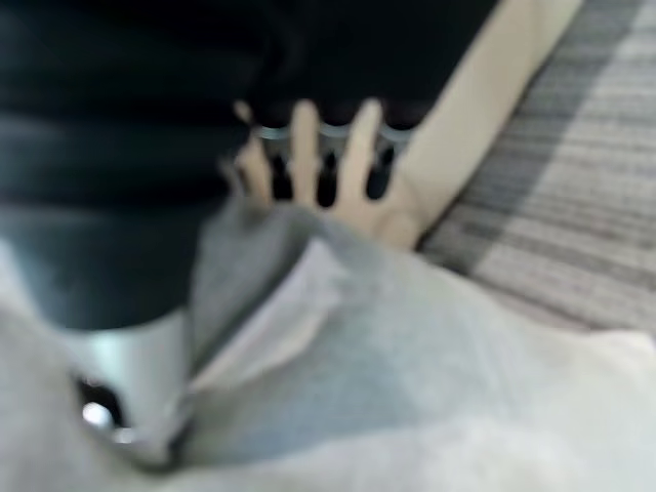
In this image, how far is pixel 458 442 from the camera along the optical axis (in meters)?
0.136

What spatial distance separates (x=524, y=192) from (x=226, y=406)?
41.4 cm

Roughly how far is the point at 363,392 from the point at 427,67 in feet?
0.367

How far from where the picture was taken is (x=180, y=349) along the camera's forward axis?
0.098 m

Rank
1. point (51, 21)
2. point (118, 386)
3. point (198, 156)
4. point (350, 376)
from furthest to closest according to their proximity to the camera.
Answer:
point (350, 376) > point (118, 386) > point (198, 156) > point (51, 21)

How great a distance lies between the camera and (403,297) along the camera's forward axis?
5.87 inches

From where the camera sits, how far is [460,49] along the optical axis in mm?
73

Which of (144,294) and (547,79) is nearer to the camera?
(144,294)

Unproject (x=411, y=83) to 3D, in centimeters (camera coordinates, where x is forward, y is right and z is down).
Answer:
(7.9, 2.4, -4.3)

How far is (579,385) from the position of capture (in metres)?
0.165

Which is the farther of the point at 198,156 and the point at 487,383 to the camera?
the point at 487,383

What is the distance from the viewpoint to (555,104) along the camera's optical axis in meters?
0.410

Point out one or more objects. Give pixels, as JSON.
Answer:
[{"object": "pale beige strip", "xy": [482, 113]}]

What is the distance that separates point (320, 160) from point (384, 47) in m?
0.065

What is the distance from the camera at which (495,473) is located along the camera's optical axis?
0.134 metres

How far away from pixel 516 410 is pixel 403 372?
6.0cm

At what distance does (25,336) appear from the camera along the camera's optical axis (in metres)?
0.126

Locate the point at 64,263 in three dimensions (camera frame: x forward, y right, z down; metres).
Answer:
(0.062, -0.047, 0.000)
